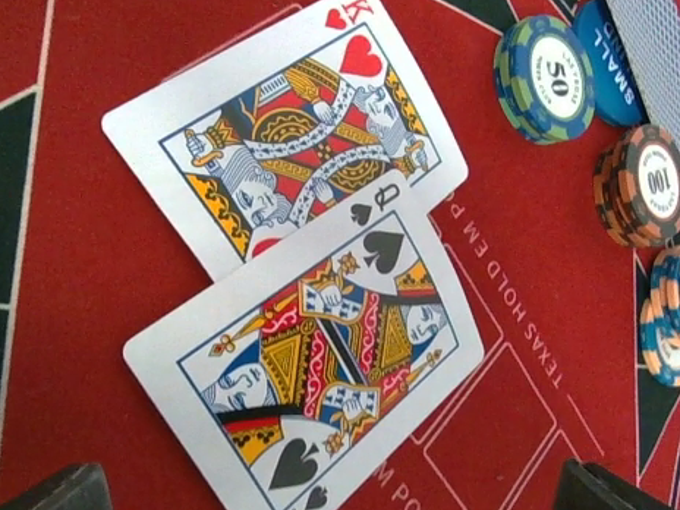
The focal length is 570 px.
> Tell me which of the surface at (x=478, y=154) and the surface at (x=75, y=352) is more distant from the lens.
That's the surface at (x=478, y=154).
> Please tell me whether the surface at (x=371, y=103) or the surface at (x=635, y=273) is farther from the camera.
The surface at (x=635, y=273) sits farther back.
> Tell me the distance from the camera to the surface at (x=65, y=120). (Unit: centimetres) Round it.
11 centimeters, roughly.
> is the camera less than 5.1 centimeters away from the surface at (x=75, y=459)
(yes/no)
no
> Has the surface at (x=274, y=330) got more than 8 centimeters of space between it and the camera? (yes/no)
yes
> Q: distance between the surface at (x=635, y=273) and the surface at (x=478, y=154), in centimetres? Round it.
Close to 9 centimeters.
